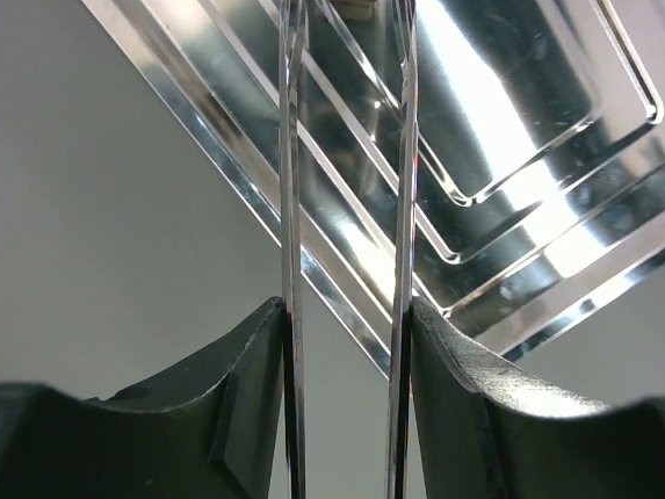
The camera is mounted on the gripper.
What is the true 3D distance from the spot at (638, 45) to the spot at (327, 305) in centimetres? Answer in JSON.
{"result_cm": 20.0}
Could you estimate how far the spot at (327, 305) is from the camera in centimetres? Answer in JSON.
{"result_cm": 24.2}
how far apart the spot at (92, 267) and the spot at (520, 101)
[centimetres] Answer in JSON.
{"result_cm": 23.6}
